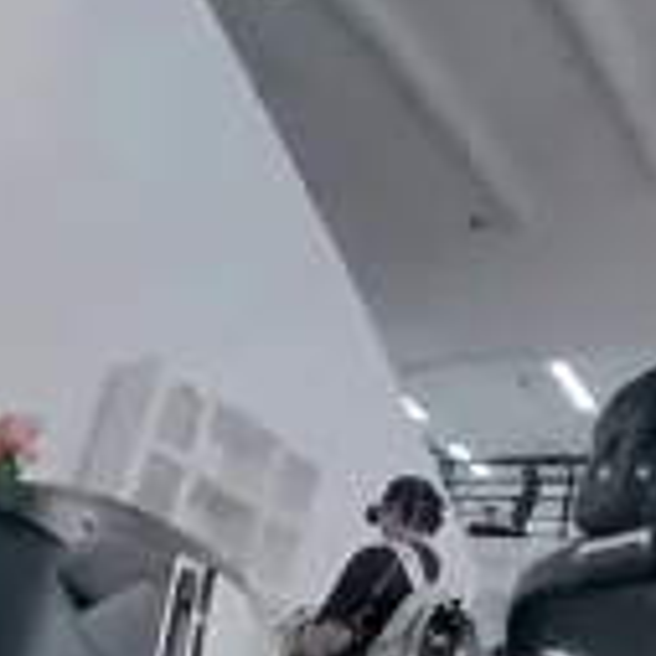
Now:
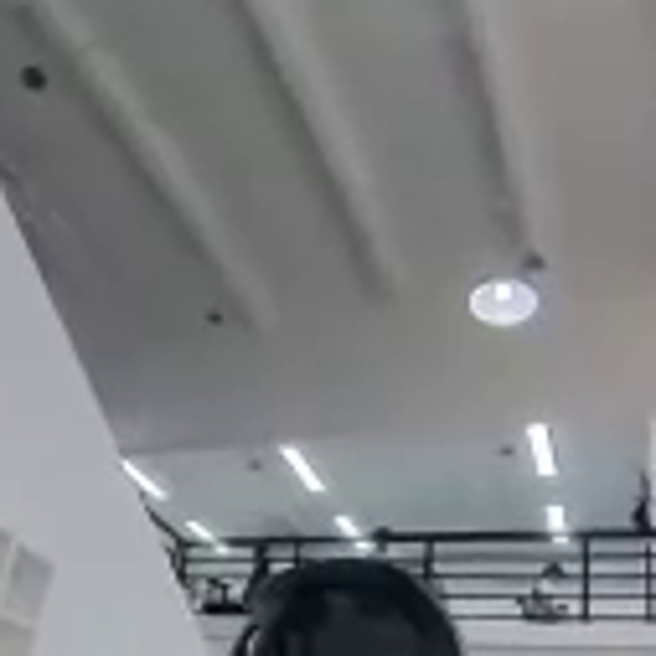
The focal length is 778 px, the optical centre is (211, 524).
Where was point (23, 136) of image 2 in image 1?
[270, 48]
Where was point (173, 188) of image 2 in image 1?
[425, 88]
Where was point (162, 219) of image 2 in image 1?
[416, 123]
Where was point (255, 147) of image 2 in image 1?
[510, 38]
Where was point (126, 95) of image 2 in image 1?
out of view
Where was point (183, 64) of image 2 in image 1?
out of view
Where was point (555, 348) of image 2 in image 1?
out of view
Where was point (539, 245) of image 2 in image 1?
out of view
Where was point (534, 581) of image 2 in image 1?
out of view
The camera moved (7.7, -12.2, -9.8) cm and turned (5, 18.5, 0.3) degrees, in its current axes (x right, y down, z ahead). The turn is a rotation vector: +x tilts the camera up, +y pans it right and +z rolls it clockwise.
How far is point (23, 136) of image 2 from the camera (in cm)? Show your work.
In image 1: (270, 48)
Lens distortion: too large to triangulate
Estimated depth ~ 552.3 cm
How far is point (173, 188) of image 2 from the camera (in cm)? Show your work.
In image 1: (425, 88)
Lens distortion: too large to triangulate
Estimated depth ~ 578.7 cm
